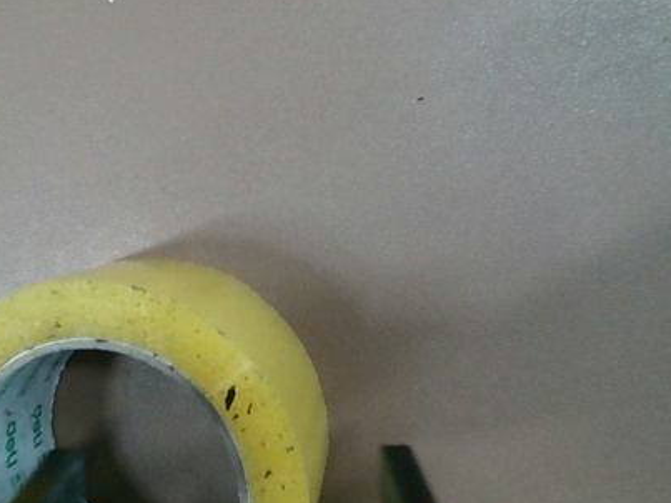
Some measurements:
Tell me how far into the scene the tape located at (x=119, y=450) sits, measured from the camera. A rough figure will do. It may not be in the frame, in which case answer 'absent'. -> about 8 in
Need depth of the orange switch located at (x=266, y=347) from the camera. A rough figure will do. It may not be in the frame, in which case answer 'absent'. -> absent
